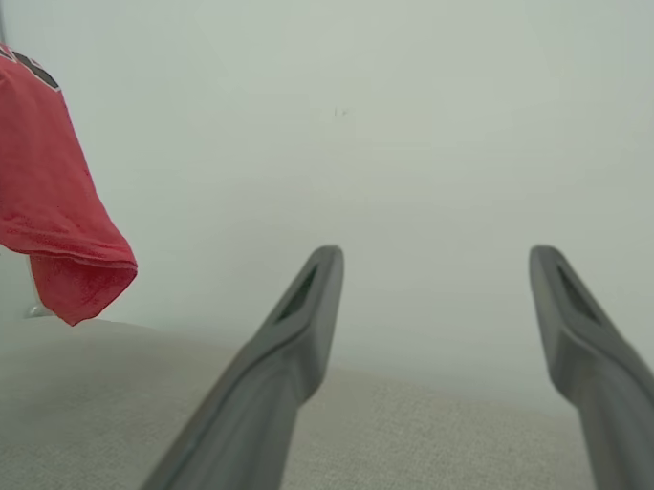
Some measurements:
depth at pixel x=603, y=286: 47 cm.
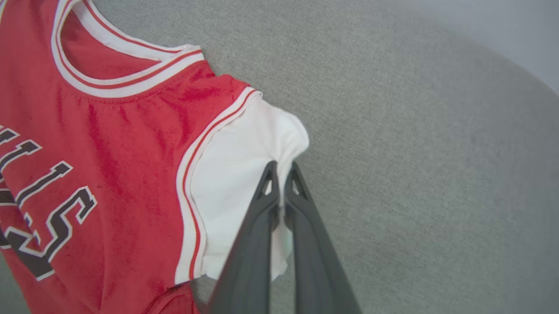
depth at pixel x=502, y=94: 24 cm.
